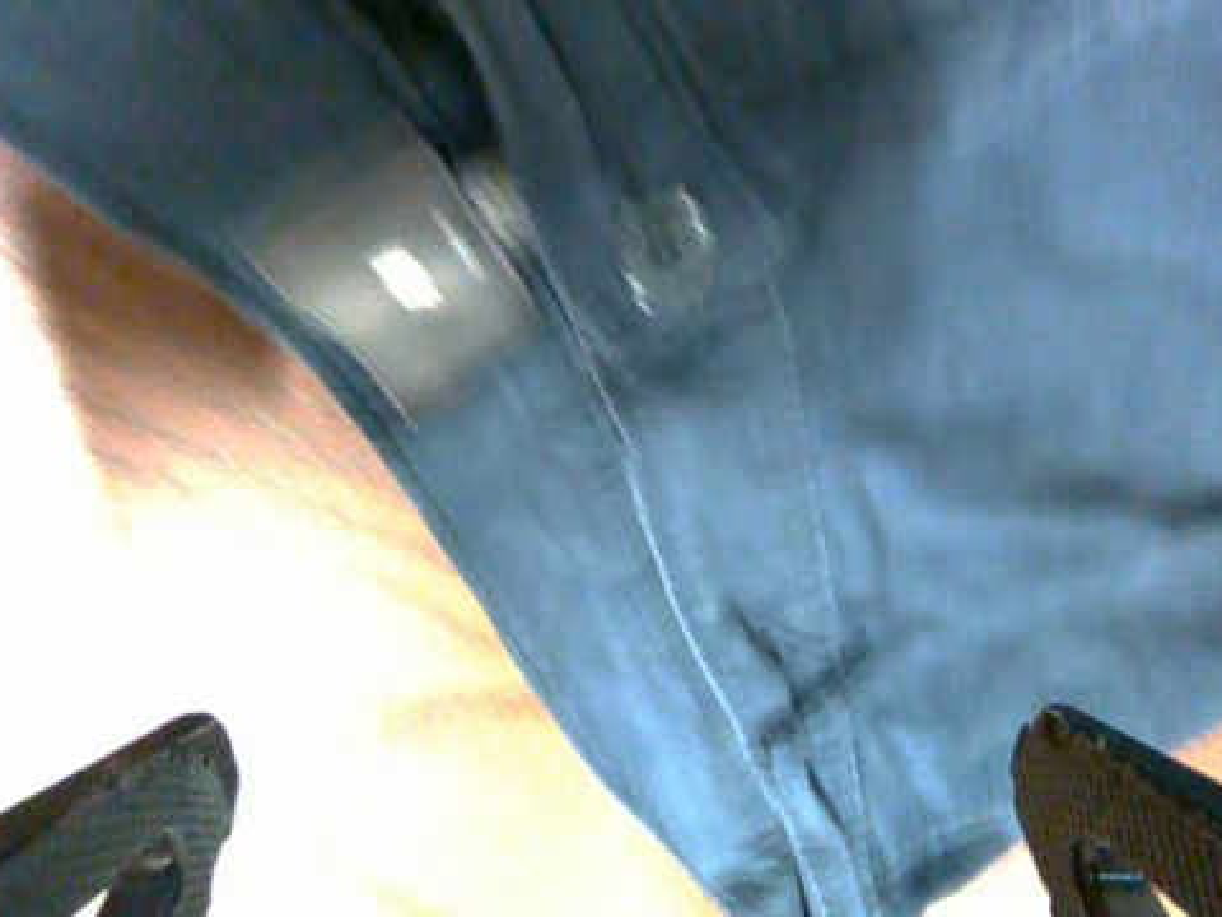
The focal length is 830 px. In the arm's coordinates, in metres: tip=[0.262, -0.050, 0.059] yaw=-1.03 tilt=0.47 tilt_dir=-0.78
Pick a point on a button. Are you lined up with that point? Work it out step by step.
Button: pixel (663, 233)
Spot straight below the gripper: (452, 521)
Gap right in the image: about 0.043 m
Gap up in the image: about 0.052 m
Image right, in the arm's axes = (cos(yaw), sin(yaw)) = (cos(-1.03), sin(-1.03)) = (0.515, -0.857)
Image up, in the arm's axes = (-sin(yaw), cos(yaw)) = (0.857, 0.515)
Move = gap right * image right + gap up * image up = 0.043 * (0.515, -0.857) + 0.052 * (0.857, 0.515) = (0.067, -0.010) m
New position = tip + move = (0.262, -0.050) + (0.067, -0.010) = (0.329, -0.060) m
Distance to move = sqrt(0.067^2 + (-0.010)^2) = 0.068 m
Lined up (within 0.02 m)? 0.068 >= 0.02, so no
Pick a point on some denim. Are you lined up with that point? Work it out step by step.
Denim: pixel (996, 469)
Spot straight below the gripper: (452, 521)
Gap right in the image: about 0.140 m
Gap up in the image: about -0.008 m, ignoring height (the point only appears above the landing spot because of the viewpoint)
Image right, in the arm's axes = (cos(yaw), sin(yaw)) = (cos(-1.03), sin(-1.03)) = (0.515, -0.857)
Image up, in the arm's axes = (-sin(yaw), cos(yaw)) = (0.857, 0.515)
Move = gap right * image right + gap up * image up = 0.140 * (0.515, -0.857) + (-0.008) * (0.857, 0.515) = (0.065, -0.124) m
New position = tip + move = (0.262, -0.050) + (0.065, -0.124) = (0.327, -0.174) m
Distance to move = sqrt(0.065^2 + (-0.124)^2) = 0.140 m
Lined up (within 0.02 m)? 0.140 >= 0.02, so no
